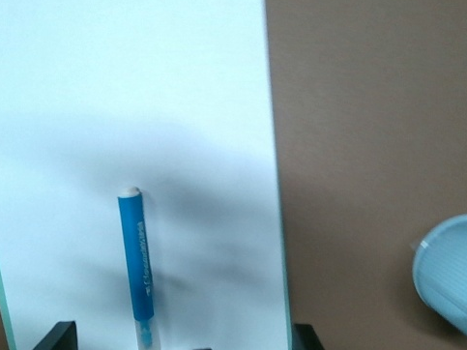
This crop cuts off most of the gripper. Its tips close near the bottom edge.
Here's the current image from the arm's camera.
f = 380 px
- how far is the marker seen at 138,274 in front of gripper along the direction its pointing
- 10.5 cm from the fingertips.
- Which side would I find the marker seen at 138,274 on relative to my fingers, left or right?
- The marker seen at 138,274? left.
